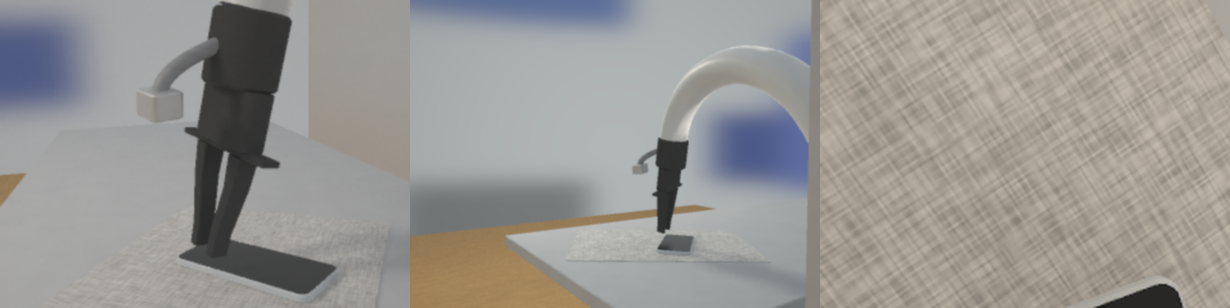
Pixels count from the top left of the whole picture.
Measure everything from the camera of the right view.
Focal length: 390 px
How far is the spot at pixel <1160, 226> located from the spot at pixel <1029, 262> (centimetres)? roughly 5.9 cm
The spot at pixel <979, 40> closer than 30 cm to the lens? yep
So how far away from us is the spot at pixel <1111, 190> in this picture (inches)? roughly 6.5 in
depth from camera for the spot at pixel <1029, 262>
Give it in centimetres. roughly 16.2 cm
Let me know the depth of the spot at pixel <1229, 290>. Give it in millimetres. roughly 161 mm
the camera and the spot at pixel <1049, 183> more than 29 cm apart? nope
